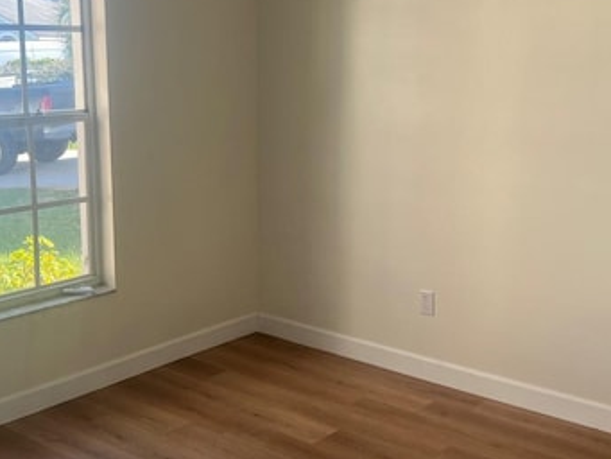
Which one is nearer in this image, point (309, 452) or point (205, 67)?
point (309, 452)

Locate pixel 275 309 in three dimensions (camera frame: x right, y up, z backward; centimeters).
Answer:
(-15, -39, -427)

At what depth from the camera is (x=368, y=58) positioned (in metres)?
3.68

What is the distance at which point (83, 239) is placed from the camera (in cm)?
354

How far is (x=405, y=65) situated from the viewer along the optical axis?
11.7 ft

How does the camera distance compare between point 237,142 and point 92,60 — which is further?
point 237,142

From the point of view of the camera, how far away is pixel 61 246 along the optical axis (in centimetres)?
347

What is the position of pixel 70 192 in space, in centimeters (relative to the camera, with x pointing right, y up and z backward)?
(-96, 15, -345)

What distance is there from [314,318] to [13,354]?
145 cm

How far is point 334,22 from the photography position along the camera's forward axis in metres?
3.76

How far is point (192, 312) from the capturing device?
3.98m

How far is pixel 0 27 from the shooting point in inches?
121

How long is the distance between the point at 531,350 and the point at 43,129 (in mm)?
2096

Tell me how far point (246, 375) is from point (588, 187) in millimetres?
1608

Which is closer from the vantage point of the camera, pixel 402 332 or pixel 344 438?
pixel 344 438

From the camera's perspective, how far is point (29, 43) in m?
3.20

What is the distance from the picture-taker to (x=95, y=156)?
3.49 metres

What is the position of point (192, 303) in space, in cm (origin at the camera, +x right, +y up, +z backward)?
(-53, -34, -397)

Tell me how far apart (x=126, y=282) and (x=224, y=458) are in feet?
3.18

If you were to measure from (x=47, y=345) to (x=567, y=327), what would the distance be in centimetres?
201

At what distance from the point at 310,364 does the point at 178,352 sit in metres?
0.61
